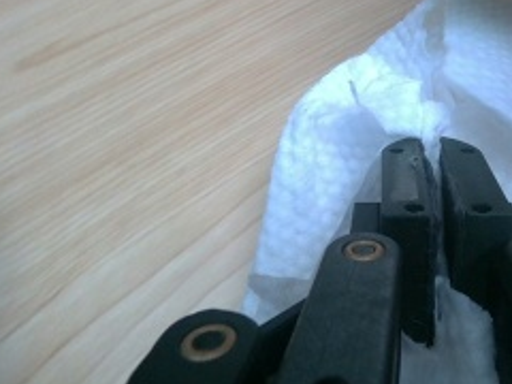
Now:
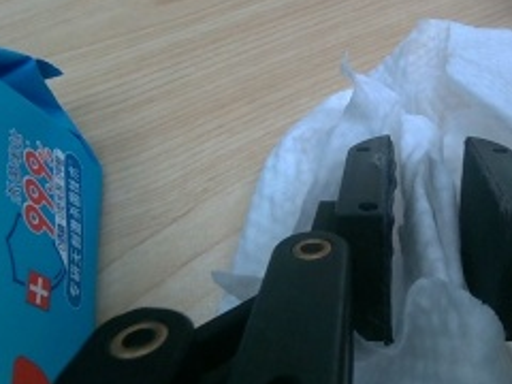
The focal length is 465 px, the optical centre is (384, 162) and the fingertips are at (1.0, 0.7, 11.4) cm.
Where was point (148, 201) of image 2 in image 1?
[12, 291]
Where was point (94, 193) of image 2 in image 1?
out of view
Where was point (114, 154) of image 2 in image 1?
out of view
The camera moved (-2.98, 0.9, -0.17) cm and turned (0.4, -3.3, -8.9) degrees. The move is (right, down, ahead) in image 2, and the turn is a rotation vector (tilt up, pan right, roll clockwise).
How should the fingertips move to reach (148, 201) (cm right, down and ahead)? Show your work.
Same point in image 1: (12, 291)
Lens distortion: small
With the camera's turn undone = (12, 291) rotated by (-0.4, 3.3, 8.9) degrees = (39, 234)
Shift in x = 39 − 148 = -109 px
Pixels from centre = 39 − 384 = -345 px
Depth = (focal length × move right − pixels from centre × move ahead) / shift = (465 × (-2.98) − (-345) × (-0.17)) / (-109) = (-1385.7 − 58.65) / (-109) = -1444.35 / (-109) = 13.3 cm
Right of the camera = (x − centre x) × depth / focal length = (148 − 384) × 13.3 / 465 = -6.8 cm
Down from the camera = (y − centre y) × depth / focal length = (201 − 162) × 13.3 / 465 = 1.1 cm
From the fingertips = (right, down, depth) − fingertips = (-6.8, 1.1, 13.3) − (1.0, 0.7, 11.4) = (-7.8, 0.4, 1.9) cm
Between the fingers? no
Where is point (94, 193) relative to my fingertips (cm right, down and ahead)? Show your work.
Same point in image 1: out of view, so can't triangulate
Depth ≈ 12.3 cm
Right of the camera = (x − centre x) × depth / focal length = (94 − 384) × 12.3 / 465 = -7.7 cm
Down from the camera = (y − centre y) × depth / focal length = (193 − 162) × 12.3 / 465 = 0.8 cm
From the fingertips = (right, down, depth) − fingertips = (-7.7, 0.8, 12.3) − (1.0, 0.7, 11.4) = (-8.7, 0.1, 0.9) cm
Between the fingers? no
